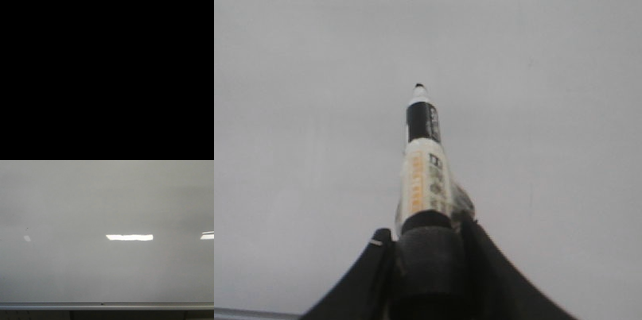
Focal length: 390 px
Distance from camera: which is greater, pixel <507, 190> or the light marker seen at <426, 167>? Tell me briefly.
Pixel <507, 190>.

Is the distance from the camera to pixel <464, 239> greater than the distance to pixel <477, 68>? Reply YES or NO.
NO

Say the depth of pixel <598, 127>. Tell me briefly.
Maybe 31.2 cm.

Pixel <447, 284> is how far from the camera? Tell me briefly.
Somewhere near 9.5 cm.

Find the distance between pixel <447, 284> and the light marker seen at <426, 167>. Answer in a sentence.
It comes to 4.1 cm.

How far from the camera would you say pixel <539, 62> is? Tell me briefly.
About 29.6 cm from the camera.

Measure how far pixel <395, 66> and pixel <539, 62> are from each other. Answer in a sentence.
It's about 11.0 cm.

